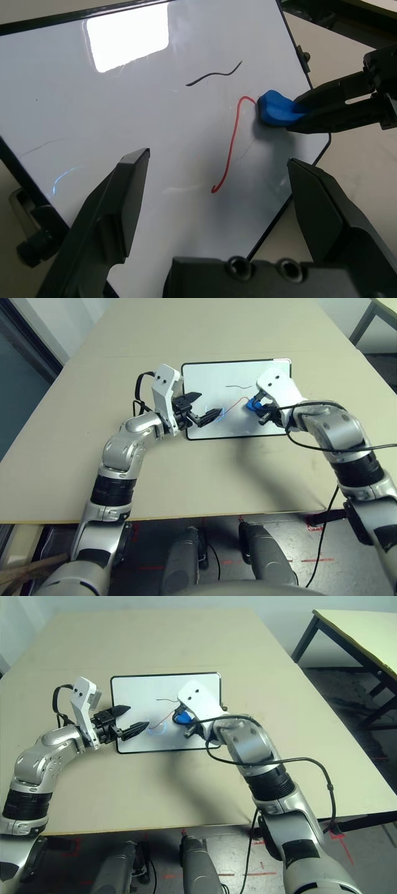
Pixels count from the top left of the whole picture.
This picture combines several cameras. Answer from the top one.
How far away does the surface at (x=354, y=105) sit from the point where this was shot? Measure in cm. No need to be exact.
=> 19 centimetres
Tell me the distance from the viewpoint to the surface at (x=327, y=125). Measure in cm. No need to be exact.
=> 21 centimetres
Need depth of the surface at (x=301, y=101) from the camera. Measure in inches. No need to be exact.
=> 9 inches
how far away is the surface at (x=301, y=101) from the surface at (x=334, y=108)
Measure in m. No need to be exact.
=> 0.03 metres
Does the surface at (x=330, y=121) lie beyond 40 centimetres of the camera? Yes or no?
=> No
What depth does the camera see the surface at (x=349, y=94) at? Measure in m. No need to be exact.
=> 0.21 metres
